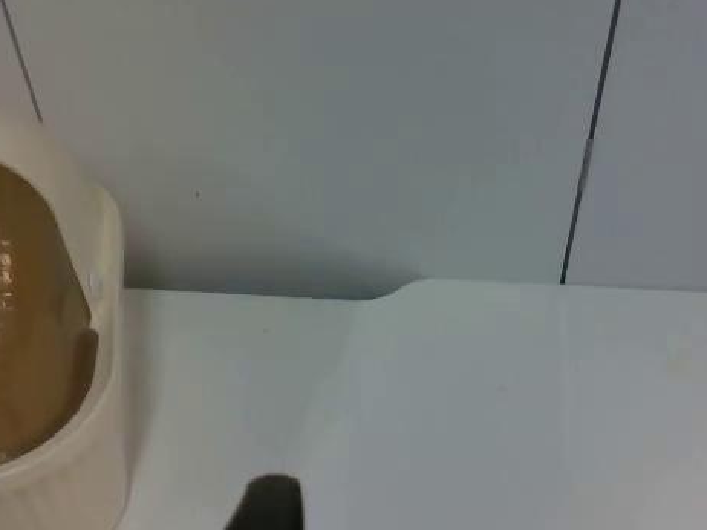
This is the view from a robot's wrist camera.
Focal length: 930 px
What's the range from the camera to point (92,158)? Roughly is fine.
~721 millimeters.
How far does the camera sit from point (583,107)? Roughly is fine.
~646 millimeters.
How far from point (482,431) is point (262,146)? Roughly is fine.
~262 millimeters.
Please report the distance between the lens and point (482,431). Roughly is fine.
~656 millimeters.
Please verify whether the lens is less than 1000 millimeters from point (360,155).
Yes.
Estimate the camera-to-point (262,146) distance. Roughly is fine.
~695 millimeters.
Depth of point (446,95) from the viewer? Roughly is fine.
~649 millimeters.
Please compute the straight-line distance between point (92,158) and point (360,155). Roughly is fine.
~209 millimeters.
